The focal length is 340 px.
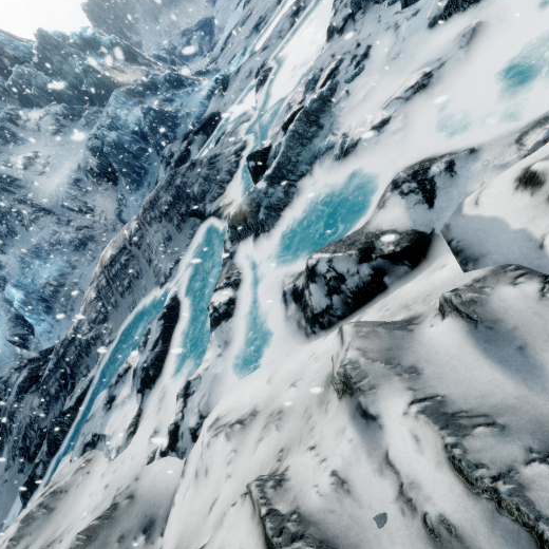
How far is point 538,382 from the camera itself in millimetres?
1889

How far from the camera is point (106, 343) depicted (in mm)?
12901

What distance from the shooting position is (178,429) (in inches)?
224

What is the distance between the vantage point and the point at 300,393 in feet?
12.3

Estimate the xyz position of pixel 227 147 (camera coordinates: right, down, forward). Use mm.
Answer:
(-1710, -4736, 12491)

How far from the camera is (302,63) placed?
11816mm

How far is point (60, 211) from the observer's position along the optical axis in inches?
1037

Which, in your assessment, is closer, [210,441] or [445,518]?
[445,518]

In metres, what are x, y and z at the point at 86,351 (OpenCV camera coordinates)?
(-7.26, 2.94, 13.60)

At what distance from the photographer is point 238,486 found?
133 inches

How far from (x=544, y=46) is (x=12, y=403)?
64.2 ft

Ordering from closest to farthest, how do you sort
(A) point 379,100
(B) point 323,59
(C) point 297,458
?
(C) point 297,458, (A) point 379,100, (B) point 323,59

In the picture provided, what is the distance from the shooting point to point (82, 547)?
521 centimetres

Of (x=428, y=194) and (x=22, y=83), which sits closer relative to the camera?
(x=428, y=194)

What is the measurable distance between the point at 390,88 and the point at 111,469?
9.08m

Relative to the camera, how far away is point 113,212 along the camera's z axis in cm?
2501

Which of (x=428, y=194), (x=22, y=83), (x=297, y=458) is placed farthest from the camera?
(x=22, y=83)

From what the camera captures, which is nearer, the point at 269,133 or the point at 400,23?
the point at 400,23

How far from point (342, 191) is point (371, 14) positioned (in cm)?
524

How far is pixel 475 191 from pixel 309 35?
12.5 metres

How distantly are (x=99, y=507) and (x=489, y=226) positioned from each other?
731 cm

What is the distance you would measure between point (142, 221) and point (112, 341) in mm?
4626

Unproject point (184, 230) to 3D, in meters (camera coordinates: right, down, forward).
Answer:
(-2.96, -1.47, 11.35)
